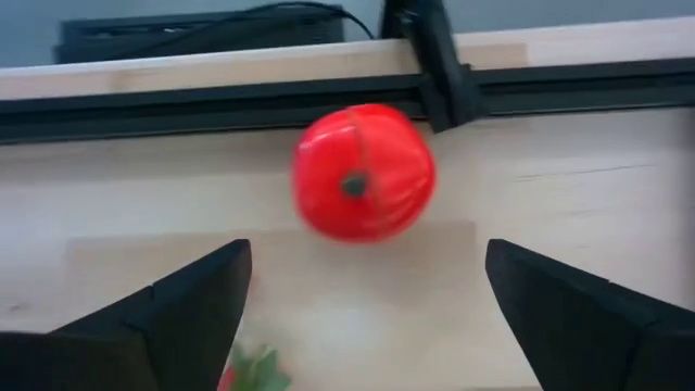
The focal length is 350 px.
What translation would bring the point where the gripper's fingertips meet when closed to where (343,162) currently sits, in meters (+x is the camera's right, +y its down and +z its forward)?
(-0.012, -0.030, 0.020)

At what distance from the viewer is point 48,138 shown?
18.4 cm

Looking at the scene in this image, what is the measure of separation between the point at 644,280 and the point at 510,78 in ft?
0.406

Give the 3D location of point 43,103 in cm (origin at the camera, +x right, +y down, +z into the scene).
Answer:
(-15.3, -4.6, 17.7)

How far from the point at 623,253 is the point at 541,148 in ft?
0.222

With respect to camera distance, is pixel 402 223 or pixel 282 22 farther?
pixel 282 22

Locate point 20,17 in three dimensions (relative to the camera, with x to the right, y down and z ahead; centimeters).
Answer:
(-20.0, -10.8, 21.5)

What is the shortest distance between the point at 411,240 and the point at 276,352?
93 millimetres

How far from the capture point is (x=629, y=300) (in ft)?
0.223

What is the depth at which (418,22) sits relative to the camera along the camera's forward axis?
151mm

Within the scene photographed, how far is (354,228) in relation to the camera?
135mm

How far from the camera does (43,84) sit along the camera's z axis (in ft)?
0.608

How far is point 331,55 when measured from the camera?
18.0 cm

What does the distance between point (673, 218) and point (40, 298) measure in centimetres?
33.8

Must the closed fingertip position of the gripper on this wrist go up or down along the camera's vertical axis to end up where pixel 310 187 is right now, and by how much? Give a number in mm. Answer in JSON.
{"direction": "up", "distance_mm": 21}

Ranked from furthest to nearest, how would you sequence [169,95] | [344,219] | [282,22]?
[282,22], [169,95], [344,219]

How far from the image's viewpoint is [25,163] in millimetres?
194

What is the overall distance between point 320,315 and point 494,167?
0.388 feet

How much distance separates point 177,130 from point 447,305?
0.165 meters

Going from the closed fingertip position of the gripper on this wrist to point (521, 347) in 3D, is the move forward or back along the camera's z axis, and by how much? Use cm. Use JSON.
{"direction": "back", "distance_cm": 1.8}

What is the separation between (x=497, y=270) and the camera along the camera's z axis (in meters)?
0.102

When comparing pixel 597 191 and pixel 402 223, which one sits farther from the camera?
pixel 597 191

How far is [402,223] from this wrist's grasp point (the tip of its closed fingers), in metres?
0.032

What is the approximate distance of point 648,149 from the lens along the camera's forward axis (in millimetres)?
176

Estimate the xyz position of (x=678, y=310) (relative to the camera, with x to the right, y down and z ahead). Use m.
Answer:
(0.061, 0.021, 0.064)

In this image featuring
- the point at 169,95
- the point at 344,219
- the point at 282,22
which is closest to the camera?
the point at 344,219
